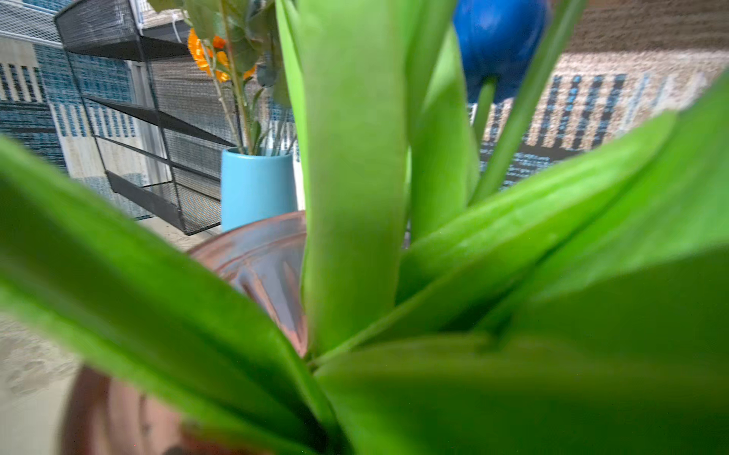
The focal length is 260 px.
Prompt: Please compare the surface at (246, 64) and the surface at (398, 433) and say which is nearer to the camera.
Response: The surface at (398, 433)

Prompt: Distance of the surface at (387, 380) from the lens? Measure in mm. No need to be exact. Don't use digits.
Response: Fifty-three millimetres

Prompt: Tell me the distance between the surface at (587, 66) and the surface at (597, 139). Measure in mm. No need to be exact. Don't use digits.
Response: Sixty-two millimetres

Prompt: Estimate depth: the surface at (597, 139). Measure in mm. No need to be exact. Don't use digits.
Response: Two hundred forty millimetres

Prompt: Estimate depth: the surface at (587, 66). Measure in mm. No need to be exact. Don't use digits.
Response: Two hundred thirty-one millimetres

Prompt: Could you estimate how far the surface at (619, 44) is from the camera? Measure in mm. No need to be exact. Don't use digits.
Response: Two hundred seventeen millimetres

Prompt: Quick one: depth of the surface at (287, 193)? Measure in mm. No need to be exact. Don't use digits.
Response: Two hundred seventy-two millimetres

